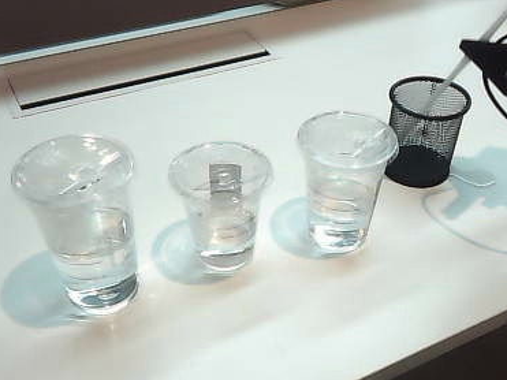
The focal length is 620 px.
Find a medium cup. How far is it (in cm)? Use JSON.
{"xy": [73, 179], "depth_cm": 50.4}
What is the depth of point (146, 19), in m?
0.985
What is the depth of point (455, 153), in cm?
79.1
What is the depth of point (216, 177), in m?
0.580
